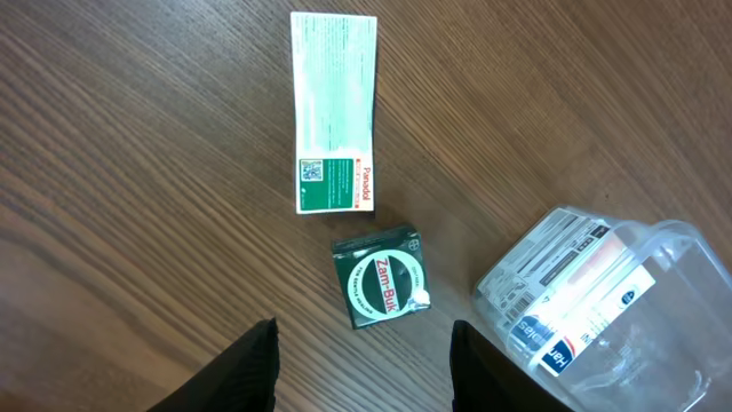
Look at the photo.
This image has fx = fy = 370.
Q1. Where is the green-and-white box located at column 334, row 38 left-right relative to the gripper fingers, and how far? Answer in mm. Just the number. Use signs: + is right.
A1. -19

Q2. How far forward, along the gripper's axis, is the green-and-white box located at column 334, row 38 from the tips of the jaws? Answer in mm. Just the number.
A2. 168

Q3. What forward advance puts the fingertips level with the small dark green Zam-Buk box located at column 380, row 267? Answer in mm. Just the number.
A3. 143

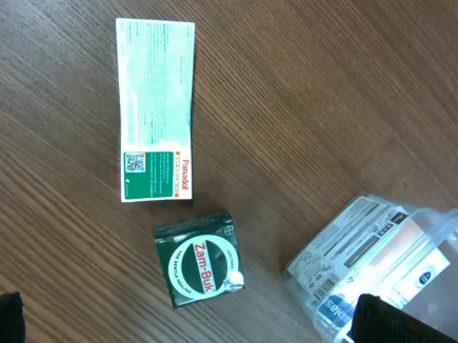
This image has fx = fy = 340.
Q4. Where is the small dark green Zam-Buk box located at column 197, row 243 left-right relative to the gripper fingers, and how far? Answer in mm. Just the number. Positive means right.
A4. 5

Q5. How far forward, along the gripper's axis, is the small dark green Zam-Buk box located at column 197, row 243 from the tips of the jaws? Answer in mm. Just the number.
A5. 143

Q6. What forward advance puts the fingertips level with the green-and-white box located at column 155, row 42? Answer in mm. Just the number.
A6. 168

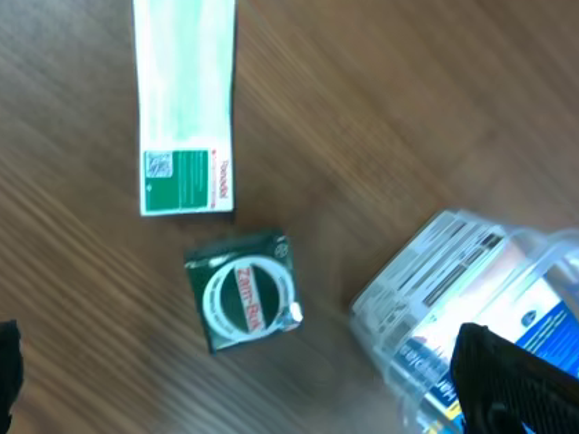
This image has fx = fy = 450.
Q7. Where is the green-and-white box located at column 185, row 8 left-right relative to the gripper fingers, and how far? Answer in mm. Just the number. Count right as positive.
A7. -27

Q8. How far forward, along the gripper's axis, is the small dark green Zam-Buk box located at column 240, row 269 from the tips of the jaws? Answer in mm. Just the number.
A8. 141

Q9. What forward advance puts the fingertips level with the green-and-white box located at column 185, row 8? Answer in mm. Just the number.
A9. 169

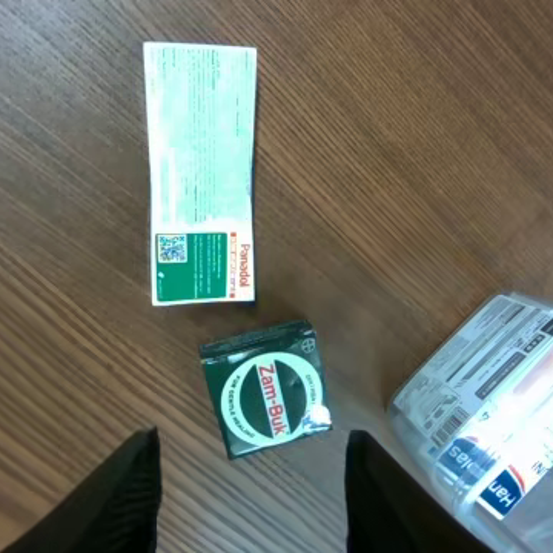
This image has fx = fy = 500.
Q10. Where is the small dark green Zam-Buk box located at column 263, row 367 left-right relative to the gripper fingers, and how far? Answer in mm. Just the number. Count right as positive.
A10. 4

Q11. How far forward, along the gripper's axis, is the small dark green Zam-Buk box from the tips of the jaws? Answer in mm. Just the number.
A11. 142

